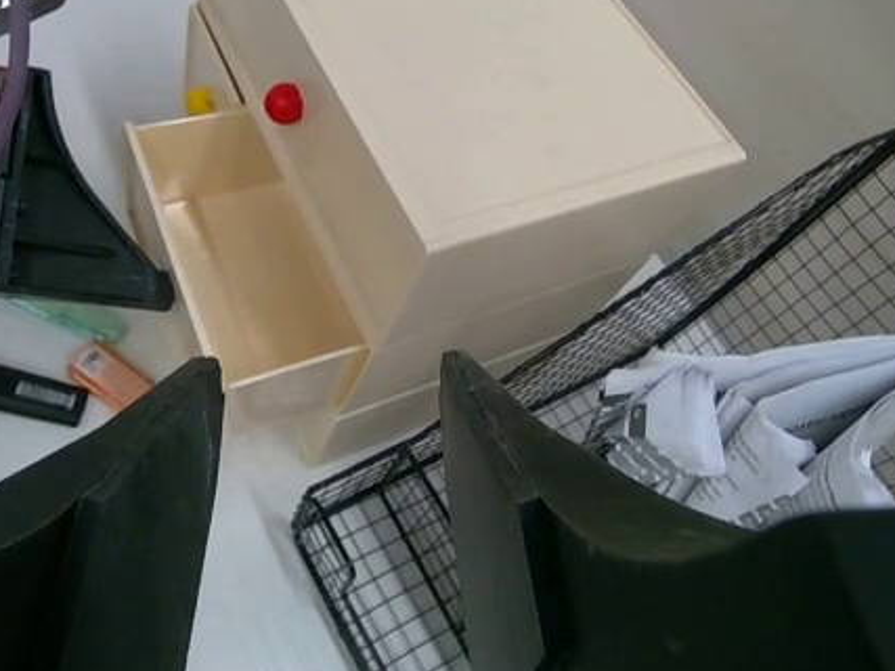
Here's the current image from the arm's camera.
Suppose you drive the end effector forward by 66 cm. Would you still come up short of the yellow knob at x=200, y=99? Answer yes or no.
no
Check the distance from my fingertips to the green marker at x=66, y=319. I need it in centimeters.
approximately 39.2 cm
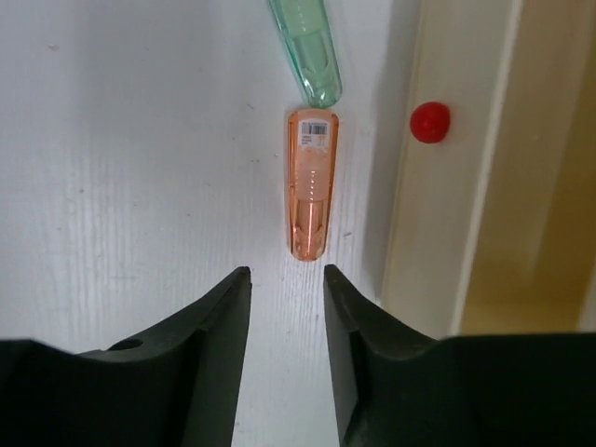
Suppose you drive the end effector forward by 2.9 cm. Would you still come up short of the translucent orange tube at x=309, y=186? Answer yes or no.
yes
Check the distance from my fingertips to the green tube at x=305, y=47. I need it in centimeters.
approximately 11.8 cm
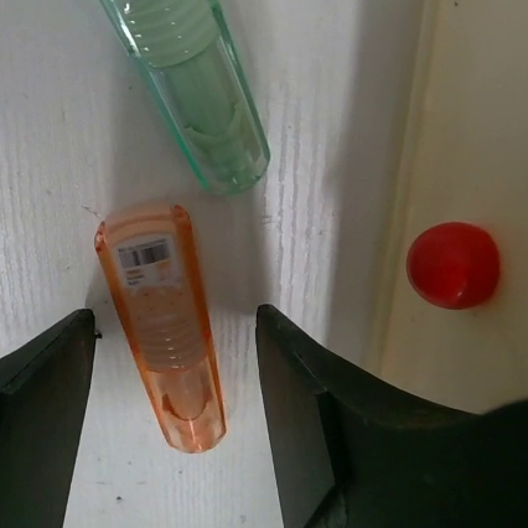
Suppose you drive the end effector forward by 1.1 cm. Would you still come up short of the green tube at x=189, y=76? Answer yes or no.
yes
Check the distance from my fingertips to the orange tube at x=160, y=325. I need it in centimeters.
approximately 1.8 cm
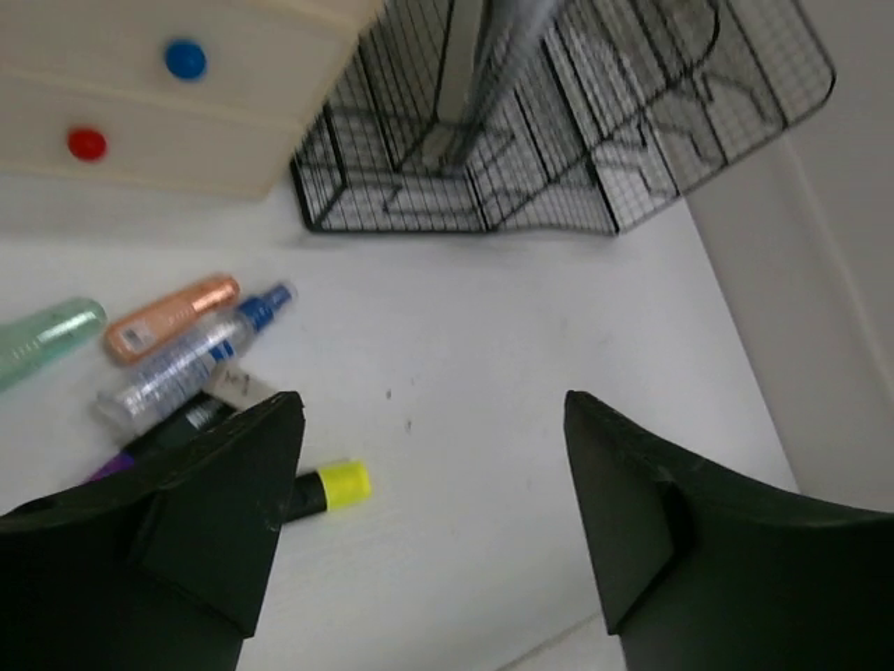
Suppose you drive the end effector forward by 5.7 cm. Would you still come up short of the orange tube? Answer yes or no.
yes
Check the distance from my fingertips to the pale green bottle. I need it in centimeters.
approximately 25.0 cm
